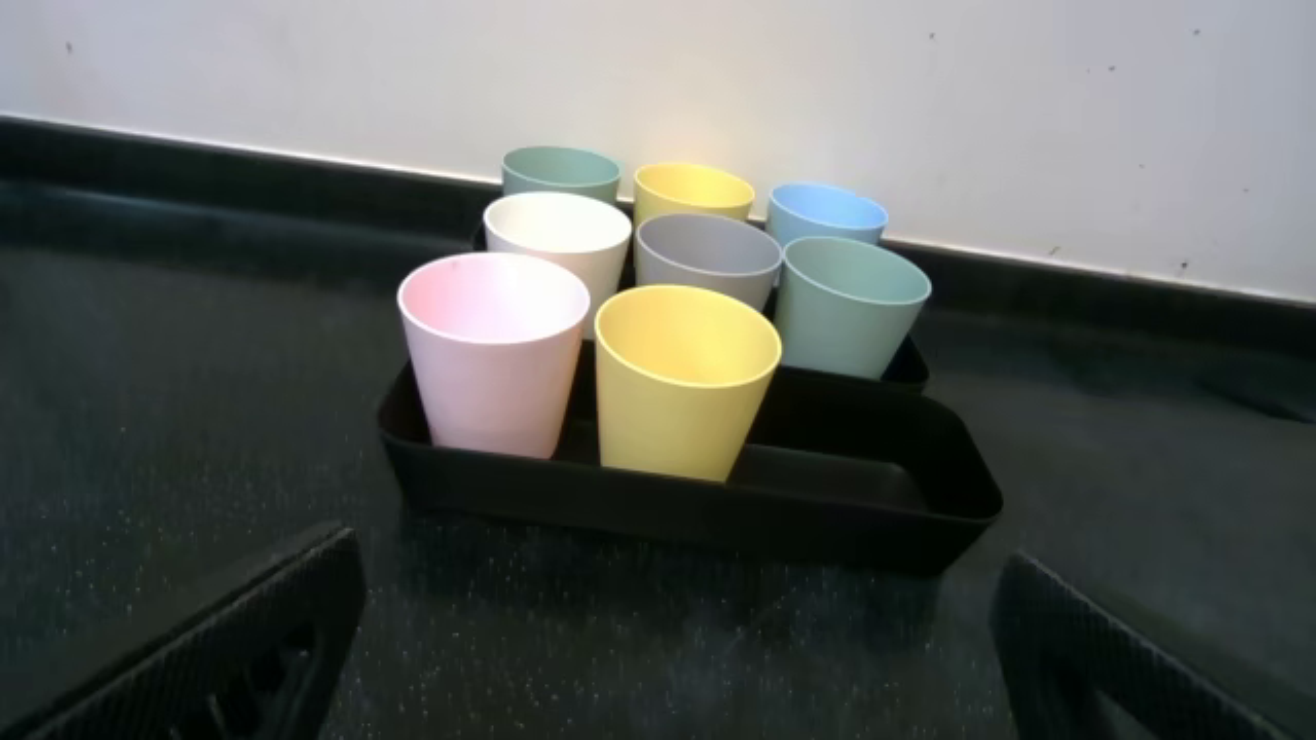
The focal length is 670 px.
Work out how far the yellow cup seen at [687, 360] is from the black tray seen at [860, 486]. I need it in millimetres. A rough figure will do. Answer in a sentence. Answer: The real-world distance between the yellow cup seen at [687, 360] and the black tray seen at [860, 486] is approximately 114 mm.
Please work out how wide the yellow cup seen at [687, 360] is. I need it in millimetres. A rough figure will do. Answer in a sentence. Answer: The yellow cup seen at [687, 360] is approximately 68 mm in width.
